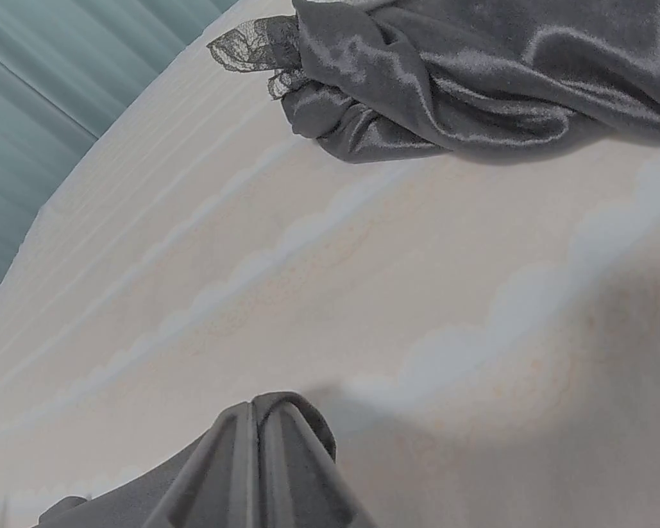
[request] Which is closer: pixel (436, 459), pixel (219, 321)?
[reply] pixel (436, 459)
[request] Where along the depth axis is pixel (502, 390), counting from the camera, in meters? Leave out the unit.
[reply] 0.083
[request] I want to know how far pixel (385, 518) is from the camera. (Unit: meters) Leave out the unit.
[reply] 0.079
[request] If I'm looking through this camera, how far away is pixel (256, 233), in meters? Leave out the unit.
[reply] 0.166
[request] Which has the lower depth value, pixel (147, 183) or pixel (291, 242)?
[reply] pixel (291, 242)
